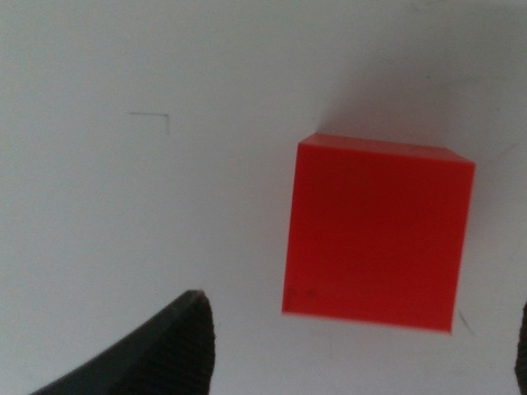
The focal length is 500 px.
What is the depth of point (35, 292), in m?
0.195
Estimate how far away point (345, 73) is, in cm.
17.9
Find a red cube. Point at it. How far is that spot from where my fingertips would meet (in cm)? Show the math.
Where the fingertips would meet: at (362, 332), depth ~ 11.9 cm
Red cube: at (382, 191), depth ~ 13.8 cm
Ahead = object depth - fingertip depth = 13.8 - 11.9 = 1.9 cm
Right of the fingertips ~ 0.7 cm
Down from the fingertips ~ -3.3 cm
Straight-line distance = sqrt(ahead**2 + right**2 + down**2) = sqrt(1.9**2 + 0.7**2 + (-3.3)**2) = 3.9 cm
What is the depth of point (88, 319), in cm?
19.6
